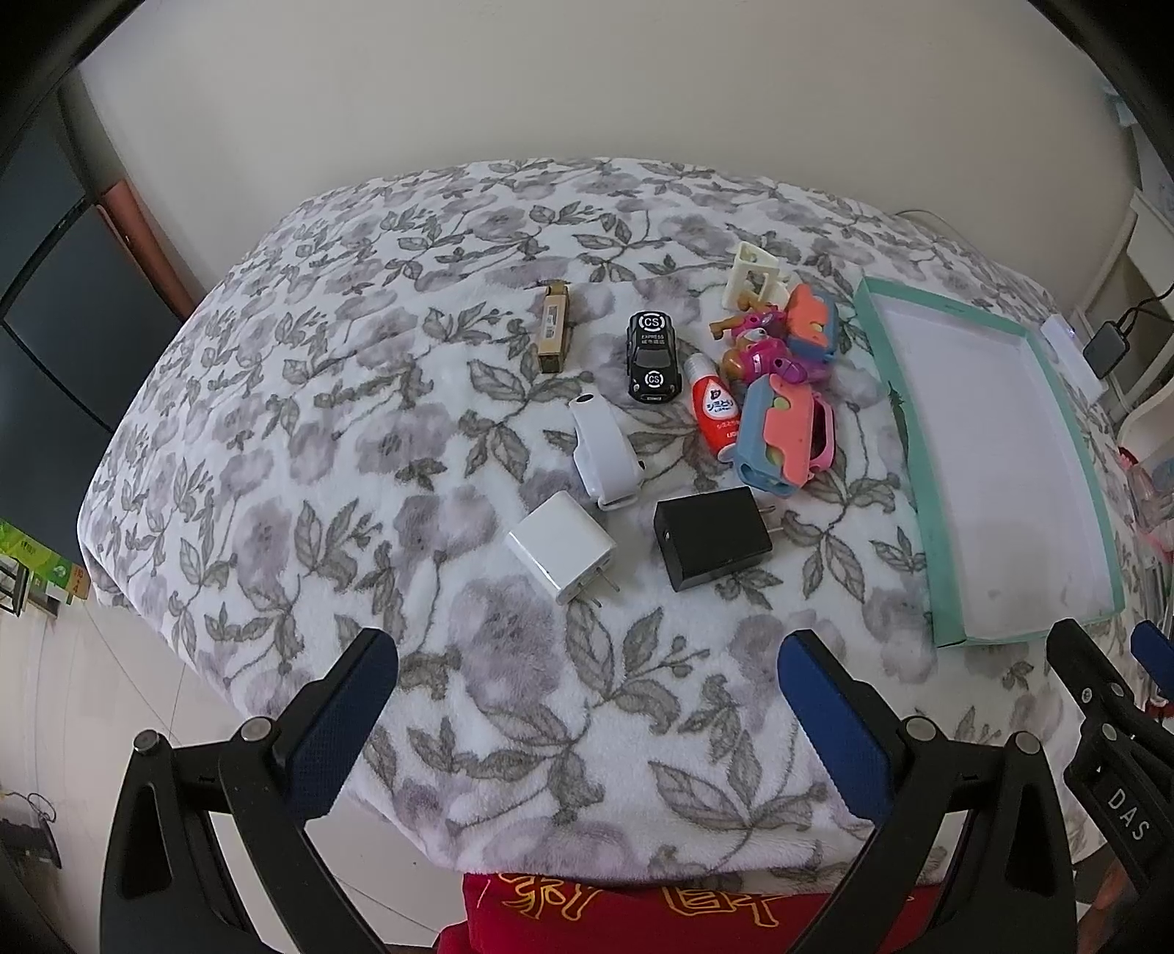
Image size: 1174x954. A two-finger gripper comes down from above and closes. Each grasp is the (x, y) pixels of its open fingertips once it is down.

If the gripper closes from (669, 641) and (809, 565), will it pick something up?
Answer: No

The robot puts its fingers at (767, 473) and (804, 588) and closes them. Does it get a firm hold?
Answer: No

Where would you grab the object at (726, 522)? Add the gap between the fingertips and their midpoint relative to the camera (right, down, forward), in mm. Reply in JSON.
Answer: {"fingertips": [[688, 487], [720, 608]], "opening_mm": 71, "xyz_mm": [64, 22, 235]}

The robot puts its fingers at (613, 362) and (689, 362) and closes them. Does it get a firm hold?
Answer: Yes

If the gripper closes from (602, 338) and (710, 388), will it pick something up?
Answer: No

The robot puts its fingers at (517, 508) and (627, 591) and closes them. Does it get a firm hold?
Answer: Yes

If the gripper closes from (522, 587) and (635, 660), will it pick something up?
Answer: No

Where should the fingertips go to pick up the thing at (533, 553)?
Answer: [[500, 516], [637, 589]]

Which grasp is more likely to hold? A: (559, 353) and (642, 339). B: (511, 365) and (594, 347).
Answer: B

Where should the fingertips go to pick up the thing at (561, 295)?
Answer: [[531, 329], [582, 326]]

